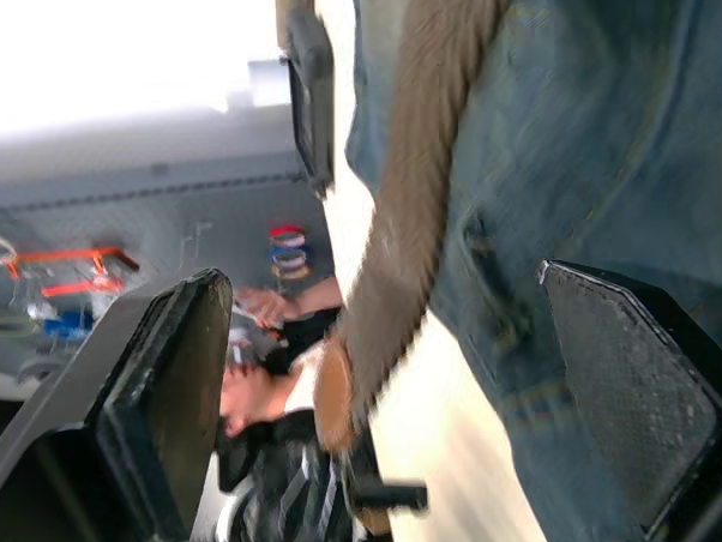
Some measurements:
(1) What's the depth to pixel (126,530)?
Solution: 6.6 centimeters
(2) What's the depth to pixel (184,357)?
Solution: 6.9 centimeters
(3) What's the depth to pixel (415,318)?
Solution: 9.8 centimeters
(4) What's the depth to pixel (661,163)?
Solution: 9.5 centimeters
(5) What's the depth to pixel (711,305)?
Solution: 9.1 centimeters
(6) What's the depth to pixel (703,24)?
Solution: 8.4 centimeters
